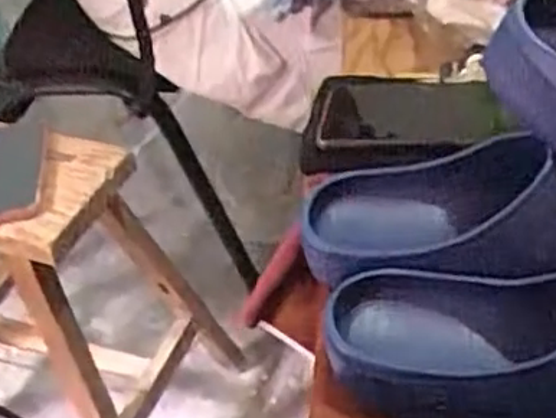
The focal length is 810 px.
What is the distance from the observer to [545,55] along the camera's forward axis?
1.550ft

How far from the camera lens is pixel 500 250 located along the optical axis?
1.610ft

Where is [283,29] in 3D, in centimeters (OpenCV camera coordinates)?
(0.7, -24.6, 110.2)

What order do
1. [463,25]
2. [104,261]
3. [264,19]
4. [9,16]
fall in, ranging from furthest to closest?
[9,16] > [104,261] > [264,19] > [463,25]

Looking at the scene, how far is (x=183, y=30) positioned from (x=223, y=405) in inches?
22.85

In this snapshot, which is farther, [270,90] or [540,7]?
[270,90]

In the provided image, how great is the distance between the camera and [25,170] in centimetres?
95.0

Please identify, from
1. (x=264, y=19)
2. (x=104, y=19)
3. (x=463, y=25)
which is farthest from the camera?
(x=104, y=19)

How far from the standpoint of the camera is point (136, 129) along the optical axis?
2042 millimetres

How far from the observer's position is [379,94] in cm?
71.1

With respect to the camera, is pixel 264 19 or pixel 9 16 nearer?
pixel 264 19

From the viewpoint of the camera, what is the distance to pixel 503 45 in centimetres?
51.3

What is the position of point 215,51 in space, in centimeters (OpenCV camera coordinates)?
(-9.1, -23.0, 117.9)

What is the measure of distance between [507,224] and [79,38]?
3.264 ft

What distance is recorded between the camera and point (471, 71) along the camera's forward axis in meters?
0.665

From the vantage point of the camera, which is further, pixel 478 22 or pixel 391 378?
pixel 478 22

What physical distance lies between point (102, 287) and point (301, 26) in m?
0.691

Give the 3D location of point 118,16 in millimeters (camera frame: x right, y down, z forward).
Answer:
(-242, -293, 1233)

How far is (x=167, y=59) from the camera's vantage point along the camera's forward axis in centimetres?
121.9

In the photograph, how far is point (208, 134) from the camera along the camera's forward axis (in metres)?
1.675

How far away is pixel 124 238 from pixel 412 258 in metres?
0.659

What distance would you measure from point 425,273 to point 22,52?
43.53 inches

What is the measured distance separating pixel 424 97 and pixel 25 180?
0.485 metres
